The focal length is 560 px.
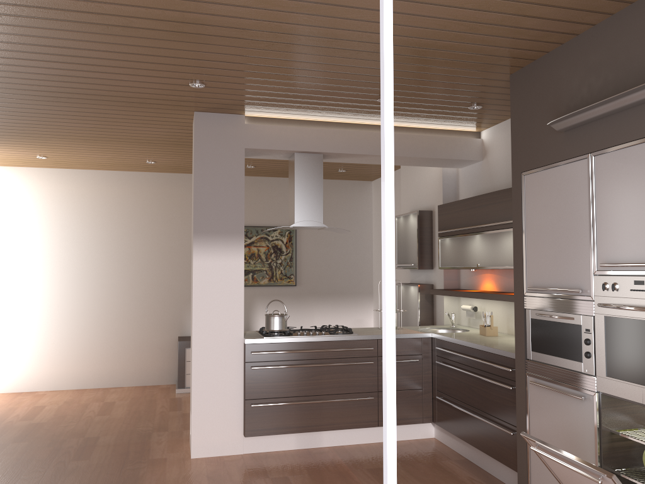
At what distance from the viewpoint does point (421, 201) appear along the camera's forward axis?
596cm

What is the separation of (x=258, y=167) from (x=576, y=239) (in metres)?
4.47

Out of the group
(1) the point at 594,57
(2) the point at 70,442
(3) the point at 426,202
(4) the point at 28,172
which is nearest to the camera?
(1) the point at 594,57

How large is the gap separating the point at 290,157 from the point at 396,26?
82.9 inches

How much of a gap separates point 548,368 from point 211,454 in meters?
2.60

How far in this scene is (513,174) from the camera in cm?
357

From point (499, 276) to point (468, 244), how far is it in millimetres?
406

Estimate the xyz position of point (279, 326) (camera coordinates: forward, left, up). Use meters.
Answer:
(4.52, 0.35, -0.69)

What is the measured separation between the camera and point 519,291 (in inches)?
137

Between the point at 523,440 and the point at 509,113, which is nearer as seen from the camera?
the point at 523,440

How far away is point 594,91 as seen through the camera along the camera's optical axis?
2.88 meters

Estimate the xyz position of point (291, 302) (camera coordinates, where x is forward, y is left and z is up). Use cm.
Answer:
(753, 42, -82)

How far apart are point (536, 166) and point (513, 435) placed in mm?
1722

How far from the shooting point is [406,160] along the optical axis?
504cm

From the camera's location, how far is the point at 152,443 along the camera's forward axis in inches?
184

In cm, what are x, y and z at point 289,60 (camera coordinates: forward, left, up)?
(335, 20, 109)

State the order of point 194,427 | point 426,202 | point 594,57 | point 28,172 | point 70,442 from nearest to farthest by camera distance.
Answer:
point 594,57 < point 194,427 < point 70,442 < point 426,202 < point 28,172

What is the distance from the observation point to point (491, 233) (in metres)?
4.34

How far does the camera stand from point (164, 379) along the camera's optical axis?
7071mm

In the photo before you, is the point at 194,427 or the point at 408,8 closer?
the point at 408,8

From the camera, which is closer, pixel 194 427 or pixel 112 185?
pixel 194 427

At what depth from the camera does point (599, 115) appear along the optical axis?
2775 millimetres

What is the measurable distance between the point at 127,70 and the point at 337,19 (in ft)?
4.88
